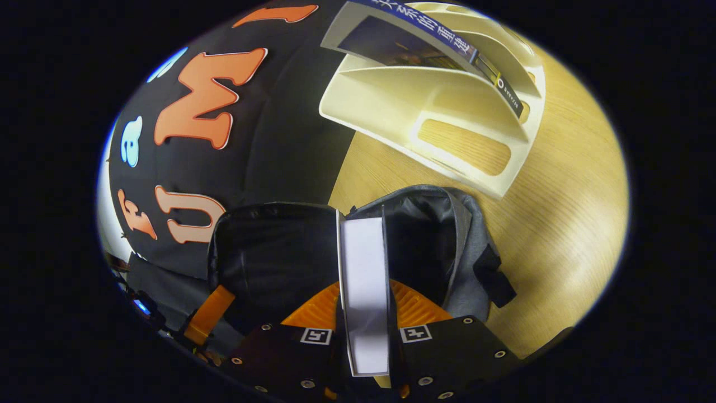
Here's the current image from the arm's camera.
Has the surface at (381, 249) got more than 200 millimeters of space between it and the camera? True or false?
False
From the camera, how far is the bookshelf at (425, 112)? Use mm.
261 millimeters
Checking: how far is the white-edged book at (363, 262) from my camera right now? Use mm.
101 millimeters
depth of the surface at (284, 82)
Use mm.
326 millimeters
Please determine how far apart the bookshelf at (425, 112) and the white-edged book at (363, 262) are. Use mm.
303 millimeters
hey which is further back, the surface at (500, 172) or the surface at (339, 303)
The surface at (500, 172)
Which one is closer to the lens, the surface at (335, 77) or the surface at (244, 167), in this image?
The surface at (335, 77)
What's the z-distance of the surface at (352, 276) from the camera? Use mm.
100 millimeters
